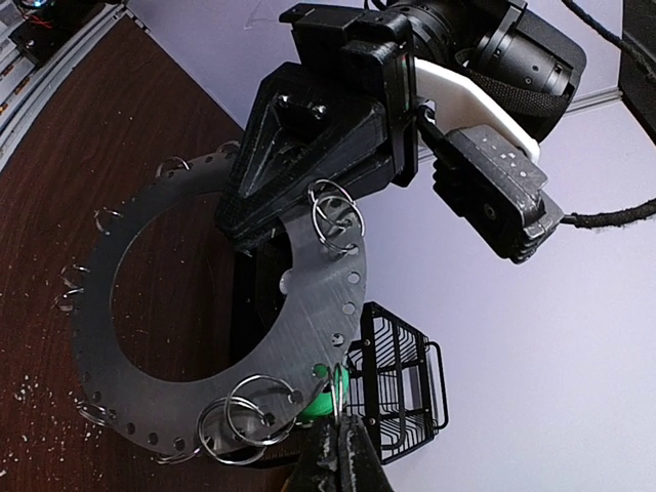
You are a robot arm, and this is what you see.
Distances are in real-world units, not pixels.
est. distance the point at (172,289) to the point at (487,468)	0.621m.
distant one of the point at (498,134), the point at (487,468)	The point at (487,468).
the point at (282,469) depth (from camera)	0.525m.
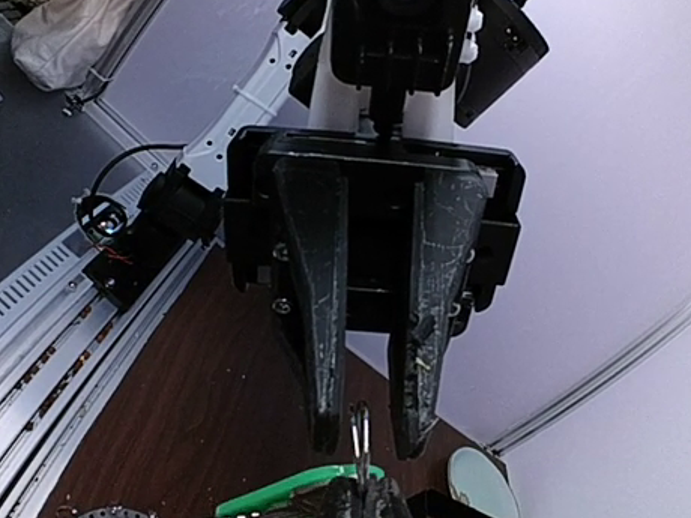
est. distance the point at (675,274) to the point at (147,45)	0.962m.
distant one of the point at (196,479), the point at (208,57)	The point at (208,57).
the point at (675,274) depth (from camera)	0.776m.
